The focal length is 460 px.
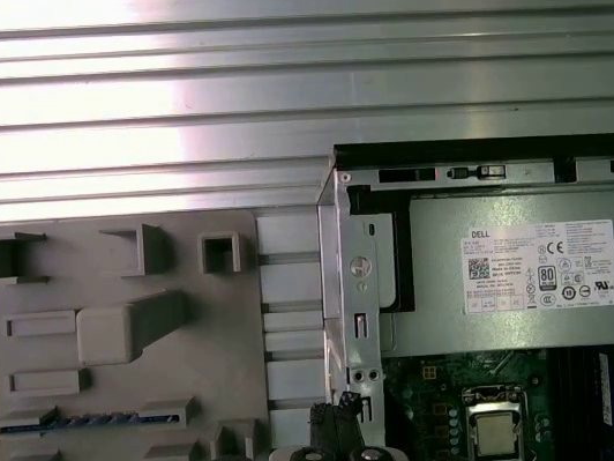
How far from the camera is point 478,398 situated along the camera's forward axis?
35.3cm

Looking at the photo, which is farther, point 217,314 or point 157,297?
point 217,314

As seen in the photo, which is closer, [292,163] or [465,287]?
[465,287]

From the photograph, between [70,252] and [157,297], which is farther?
[70,252]

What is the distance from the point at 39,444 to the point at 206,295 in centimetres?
17.8

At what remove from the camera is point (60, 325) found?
0.35 meters

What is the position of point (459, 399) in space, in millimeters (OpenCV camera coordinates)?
(120, 133, 355)

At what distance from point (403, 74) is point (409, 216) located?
8.60 inches

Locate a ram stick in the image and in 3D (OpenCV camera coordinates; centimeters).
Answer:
(87, 422), at (-17.2, 15.0, 34.8)

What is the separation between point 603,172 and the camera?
0.713ft

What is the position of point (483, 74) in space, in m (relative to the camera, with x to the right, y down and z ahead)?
(0.149, -0.132, 0.391)

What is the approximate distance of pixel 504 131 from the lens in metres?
0.39

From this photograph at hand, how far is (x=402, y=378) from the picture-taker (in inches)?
13.96

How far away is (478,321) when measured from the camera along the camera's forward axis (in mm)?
221

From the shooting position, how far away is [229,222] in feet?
1.23

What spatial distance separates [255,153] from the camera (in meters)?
0.38

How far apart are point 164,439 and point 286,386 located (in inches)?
4.18

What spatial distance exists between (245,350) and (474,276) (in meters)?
0.21
